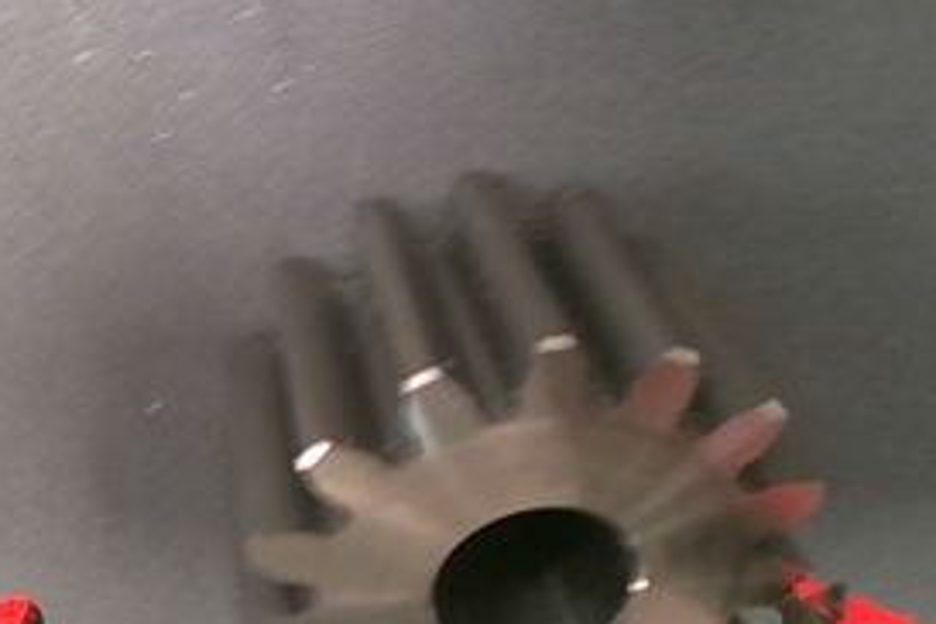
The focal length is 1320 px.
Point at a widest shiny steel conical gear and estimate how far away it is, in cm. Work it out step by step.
Location: (488, 402)
Endpoints: (242, 486), (759, 460)
Size in the image = √((759 - 242)² + (486 - 460)²) = 518 px
Real size ≈ 3.5 cm
Distance from the camera = focal length · real size / size in the image = 1320 · 3.5 / 518 = 8.9 cm
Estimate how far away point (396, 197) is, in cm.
10.7
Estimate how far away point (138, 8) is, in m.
0.098
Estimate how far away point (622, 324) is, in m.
0.089
